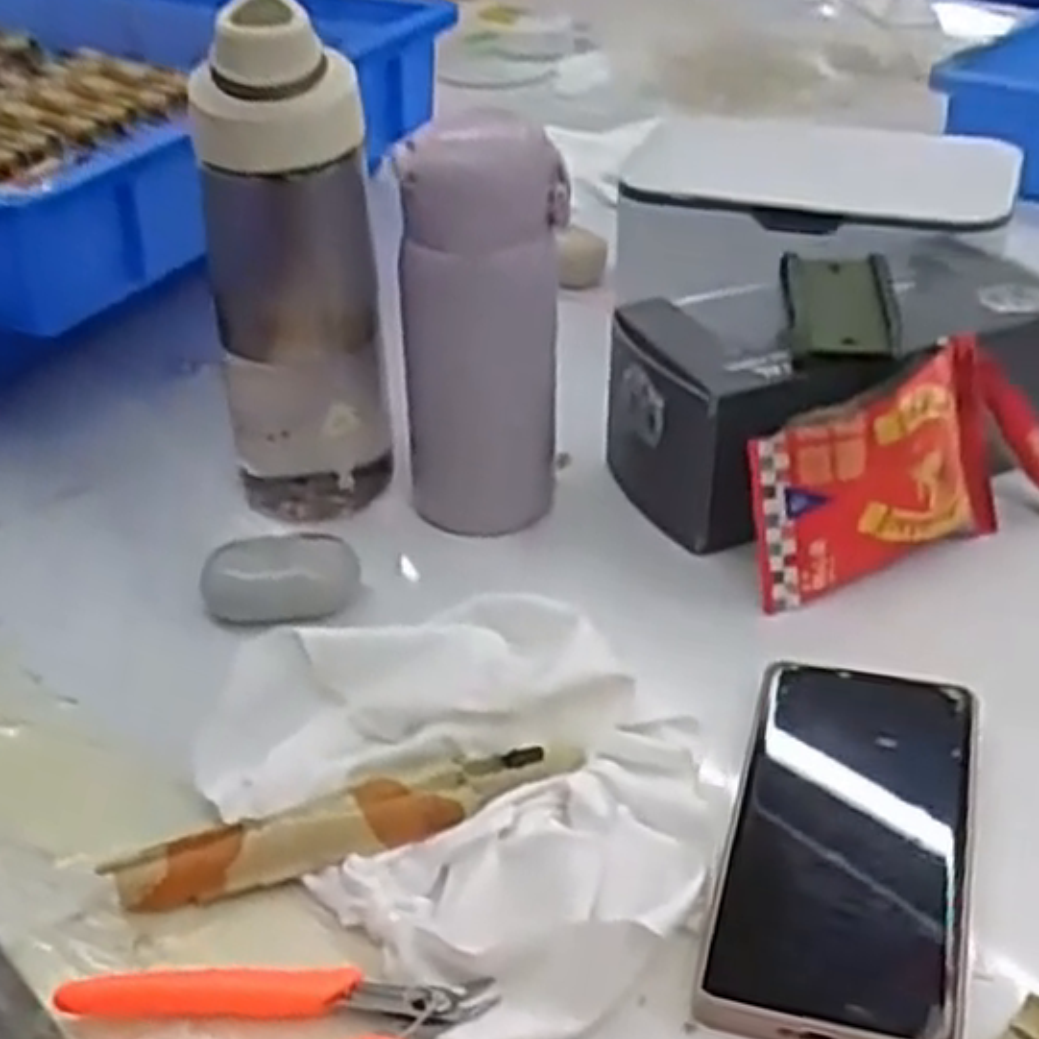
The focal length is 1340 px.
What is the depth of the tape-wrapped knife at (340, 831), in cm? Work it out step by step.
Edge pixels: (116, 895), (580, 751)
True size parallel to the image plane ≈ 16.5 cm
Size in the image = √((580 - 116)² + (895 - 751)²) = 486 px
Distance from the camera = focal length × true size / size in the image = 1340 × 16.5 / 486 = 45.5 cm
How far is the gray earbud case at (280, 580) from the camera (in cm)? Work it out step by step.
Edge pixels: (199, 587), (360, 572)
True size parallel to the image plane ≈ 6.8 cm
Size in the image = √((360 - 199)² + (587 - 572)²) = 162 px
Distance from the camera = focal length × true size / size in the image = 1340 × 6.8 / 162 = 56.2 cm
